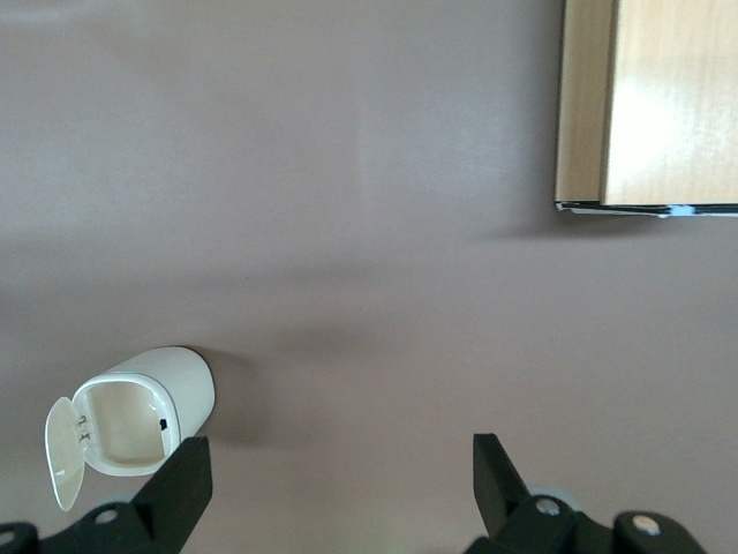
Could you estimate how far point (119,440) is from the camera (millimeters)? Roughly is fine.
563 millimeters
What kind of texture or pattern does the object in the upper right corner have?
It has a pale, light wood-grain finish with a glossy shine.
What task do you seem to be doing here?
You may be working with the small white bin, perhaps reaching for it or its open lid, but the exact task isn't clear.
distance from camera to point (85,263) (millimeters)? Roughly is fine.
643 millimeters
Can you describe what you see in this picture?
Two black gripper fingers reach in from the bottom edge over a plain greyish surface, with a small white container with an open lid at the lower left and a light wooden object at the upper right.
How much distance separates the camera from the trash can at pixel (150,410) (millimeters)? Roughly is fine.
562 millimeters
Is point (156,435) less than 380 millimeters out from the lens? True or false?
false
